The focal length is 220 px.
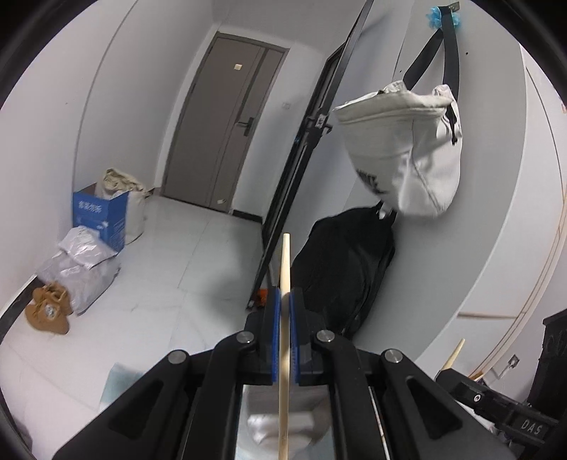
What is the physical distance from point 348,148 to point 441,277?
0.284 m

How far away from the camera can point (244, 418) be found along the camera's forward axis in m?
0.174

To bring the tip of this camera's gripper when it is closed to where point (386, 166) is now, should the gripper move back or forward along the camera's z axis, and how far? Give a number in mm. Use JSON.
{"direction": "forward", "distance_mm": 155}

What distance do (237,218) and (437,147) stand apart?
7.359ft

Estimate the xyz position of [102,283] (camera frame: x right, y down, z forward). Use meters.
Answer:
(-0.855, 0.197, 0.755)

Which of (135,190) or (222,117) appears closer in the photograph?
(135,190)

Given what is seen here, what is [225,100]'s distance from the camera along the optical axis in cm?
188.0

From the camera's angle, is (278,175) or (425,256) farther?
(278,175)

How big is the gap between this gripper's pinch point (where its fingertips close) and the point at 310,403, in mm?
203

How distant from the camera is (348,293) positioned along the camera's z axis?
1.256 ft

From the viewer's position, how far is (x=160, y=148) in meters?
1.889

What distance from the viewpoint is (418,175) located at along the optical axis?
28.9 centimetres

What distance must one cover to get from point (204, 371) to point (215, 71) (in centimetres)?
257.3

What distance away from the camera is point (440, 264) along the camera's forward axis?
0.310m

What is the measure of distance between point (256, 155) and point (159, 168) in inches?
42.97

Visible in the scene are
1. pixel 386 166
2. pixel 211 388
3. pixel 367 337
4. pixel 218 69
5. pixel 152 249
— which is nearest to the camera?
pixel 211 388

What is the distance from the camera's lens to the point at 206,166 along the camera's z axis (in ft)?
7.079

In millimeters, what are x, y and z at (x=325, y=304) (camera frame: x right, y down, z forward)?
(82, 122, 409)

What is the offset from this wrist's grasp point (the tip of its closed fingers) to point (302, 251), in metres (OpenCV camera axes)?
(0.050, -0.011, 0.420)

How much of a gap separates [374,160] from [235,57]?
2394mm

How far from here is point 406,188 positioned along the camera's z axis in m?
0.301

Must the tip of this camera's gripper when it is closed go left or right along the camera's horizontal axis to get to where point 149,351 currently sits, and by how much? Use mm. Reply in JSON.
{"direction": "left", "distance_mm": 529}

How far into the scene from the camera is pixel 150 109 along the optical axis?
1329mm

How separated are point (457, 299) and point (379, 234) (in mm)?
210

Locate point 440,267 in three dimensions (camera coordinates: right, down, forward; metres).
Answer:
(0.276, 0.045, 0.309)

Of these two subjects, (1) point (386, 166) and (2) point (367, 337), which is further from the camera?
(2) point (367, 337)

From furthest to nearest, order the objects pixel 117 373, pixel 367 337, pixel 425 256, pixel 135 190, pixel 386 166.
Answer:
1. pixel 135 190
2. pixel 117 373
3. pixel 367 337
4. pixel 425 256
5. pixel 386 166
